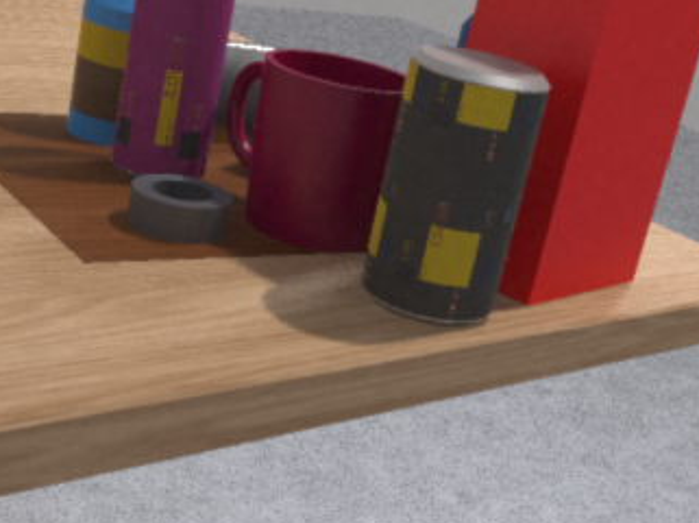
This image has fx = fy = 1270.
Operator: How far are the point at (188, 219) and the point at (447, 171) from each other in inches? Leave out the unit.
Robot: 5.4
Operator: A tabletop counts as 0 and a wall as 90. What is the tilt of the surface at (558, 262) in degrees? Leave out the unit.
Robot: 90
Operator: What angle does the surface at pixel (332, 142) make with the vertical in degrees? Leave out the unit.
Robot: 3
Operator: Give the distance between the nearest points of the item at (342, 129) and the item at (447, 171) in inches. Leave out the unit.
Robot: 1.0
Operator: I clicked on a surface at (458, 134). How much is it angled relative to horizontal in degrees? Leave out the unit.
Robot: 90
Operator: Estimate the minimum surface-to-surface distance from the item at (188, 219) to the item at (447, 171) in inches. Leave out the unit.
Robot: 3.0
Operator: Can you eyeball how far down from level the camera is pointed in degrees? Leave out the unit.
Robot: 19
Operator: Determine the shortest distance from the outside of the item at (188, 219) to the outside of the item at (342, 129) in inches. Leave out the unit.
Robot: 0.6
